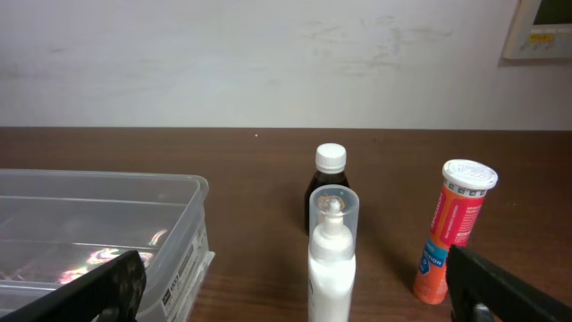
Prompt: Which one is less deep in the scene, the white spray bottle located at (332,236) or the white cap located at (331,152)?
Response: The white spray bottle.

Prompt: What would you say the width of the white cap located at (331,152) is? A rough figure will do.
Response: 0.03 m.

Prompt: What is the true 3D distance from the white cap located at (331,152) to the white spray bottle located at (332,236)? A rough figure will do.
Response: 0.13 m.

